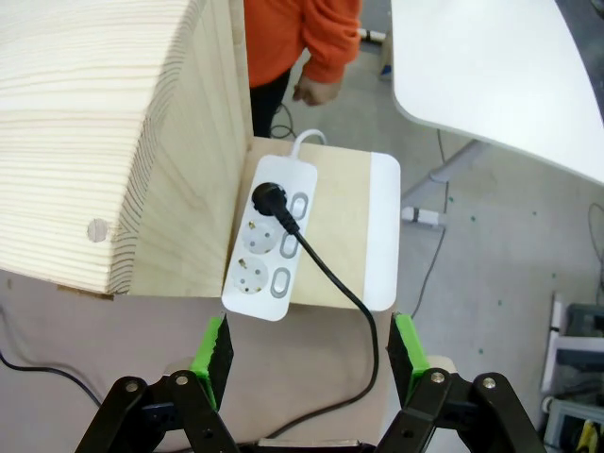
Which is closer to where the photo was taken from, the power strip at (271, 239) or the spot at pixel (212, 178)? The spot at pixel (212, 178) is nearer the lens.
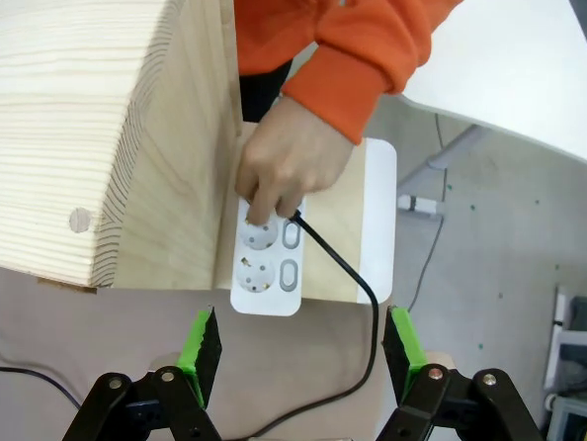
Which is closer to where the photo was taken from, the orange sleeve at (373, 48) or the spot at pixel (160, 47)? The spot at pixel (160, 47) is nearer the lens.
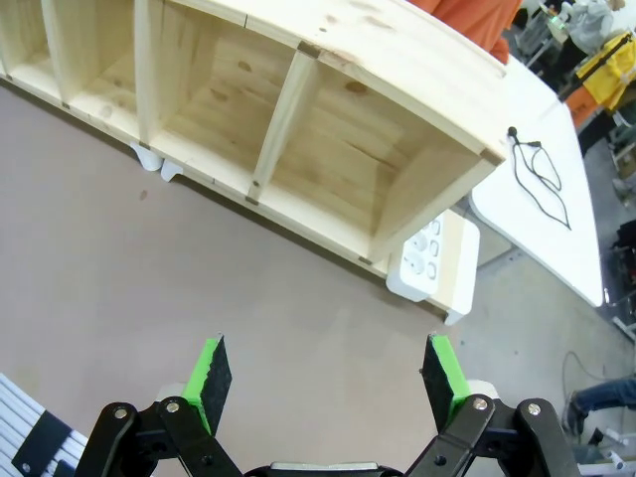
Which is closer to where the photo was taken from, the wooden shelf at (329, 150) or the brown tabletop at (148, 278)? The brown tabletop is nearer the lens.
